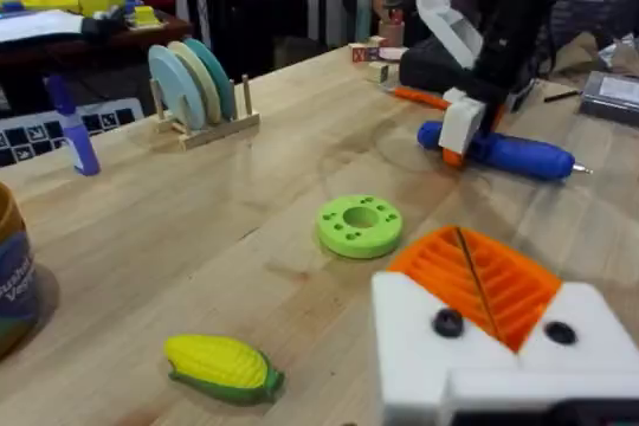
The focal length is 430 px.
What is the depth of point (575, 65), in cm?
96.3
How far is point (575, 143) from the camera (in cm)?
66.7
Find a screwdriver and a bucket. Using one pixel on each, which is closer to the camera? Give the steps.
Screwdriver: at (527, 157), depth: about 54.9 cm
Bucket: at (8, 299), depth: about 30.1 cm
Comparison: 30.1 < 54.9
Closer to the camera: bucket
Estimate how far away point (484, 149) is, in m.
0.573
